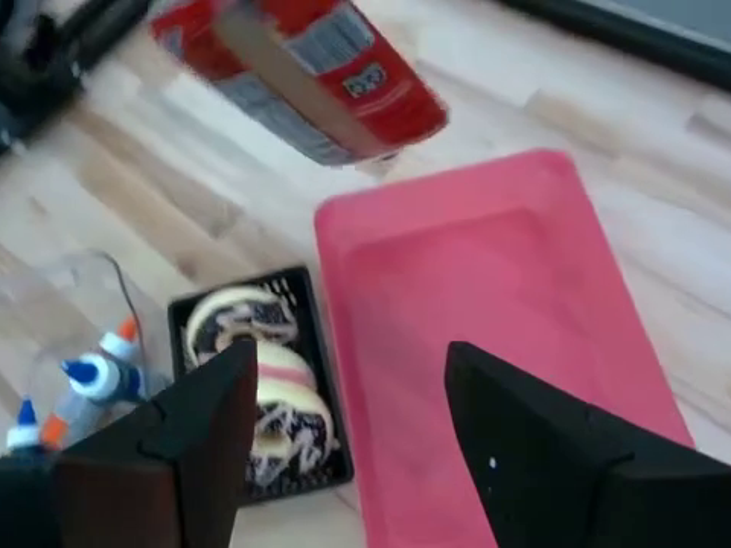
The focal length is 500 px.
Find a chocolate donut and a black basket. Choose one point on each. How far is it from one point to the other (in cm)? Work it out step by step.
Chocolate donut: pixel (239, 312), depth ~ 35.4 cm
Black basket: pixel (287, 282), depth ~ 37.3 cm
Offset across the image ~ 3.9 cm
Depth offset = 37.3 - 35.4 = 1.9 cm
Total distance = sqrt(offset across the image**2 + depth offset**2) = sqrt(3.9**2 + 1.9**2) = 4.3 cm
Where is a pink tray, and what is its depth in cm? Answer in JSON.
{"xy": [466, 258], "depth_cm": 40.0}
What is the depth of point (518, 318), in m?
0.374
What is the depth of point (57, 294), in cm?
47.3
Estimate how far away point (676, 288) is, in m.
0.359
